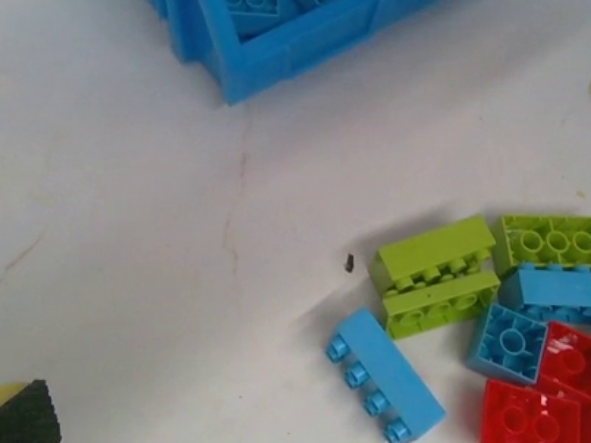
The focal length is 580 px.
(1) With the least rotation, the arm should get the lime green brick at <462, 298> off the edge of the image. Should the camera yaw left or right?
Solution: left
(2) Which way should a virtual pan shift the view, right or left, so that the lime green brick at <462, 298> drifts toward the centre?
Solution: right
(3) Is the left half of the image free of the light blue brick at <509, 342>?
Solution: yes
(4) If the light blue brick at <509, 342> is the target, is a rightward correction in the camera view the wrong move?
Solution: no
